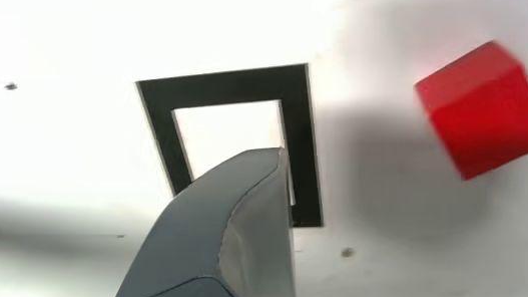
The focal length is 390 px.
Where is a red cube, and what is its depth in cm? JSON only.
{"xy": [484, 110], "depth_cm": 16.0}
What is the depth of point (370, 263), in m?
0.267
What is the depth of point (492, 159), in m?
0.171
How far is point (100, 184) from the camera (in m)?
0.263
